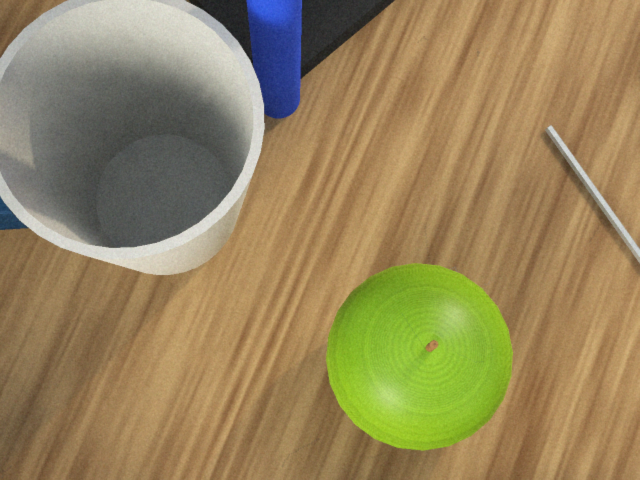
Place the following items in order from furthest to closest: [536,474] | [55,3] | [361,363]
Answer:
[55,3] → [536,474] → [361,363]

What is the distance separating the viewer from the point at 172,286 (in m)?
0.373

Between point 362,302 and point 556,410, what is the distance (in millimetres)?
91

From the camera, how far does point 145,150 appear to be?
1.243ft

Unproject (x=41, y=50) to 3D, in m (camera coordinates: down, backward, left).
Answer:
(-0.055, -0.299, 0.080)

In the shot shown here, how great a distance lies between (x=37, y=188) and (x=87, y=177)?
5.3 centimetres

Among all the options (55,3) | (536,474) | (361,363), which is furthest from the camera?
(55,3)

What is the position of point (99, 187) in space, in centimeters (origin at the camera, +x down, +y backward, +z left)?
(-1.9, -37.6, 8.0)

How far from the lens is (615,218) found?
0.380 m

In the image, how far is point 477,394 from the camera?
31.8cm

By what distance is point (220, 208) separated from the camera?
282mm

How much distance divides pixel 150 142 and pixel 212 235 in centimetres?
8.7

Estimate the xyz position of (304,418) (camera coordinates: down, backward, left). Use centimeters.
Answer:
(6.3, -36.5, 0.5)

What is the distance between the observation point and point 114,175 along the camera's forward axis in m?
0.377

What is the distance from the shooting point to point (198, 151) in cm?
37.9

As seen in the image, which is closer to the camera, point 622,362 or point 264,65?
point 264,65

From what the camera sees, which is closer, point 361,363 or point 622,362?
point 361,363

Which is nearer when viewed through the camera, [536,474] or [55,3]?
[536,474]

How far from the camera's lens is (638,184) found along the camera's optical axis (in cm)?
38.5

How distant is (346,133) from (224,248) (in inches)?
2.47

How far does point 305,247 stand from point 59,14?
128 millimetres

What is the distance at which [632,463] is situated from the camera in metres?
0.365

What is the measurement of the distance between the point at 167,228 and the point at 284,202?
4.4 centimetres
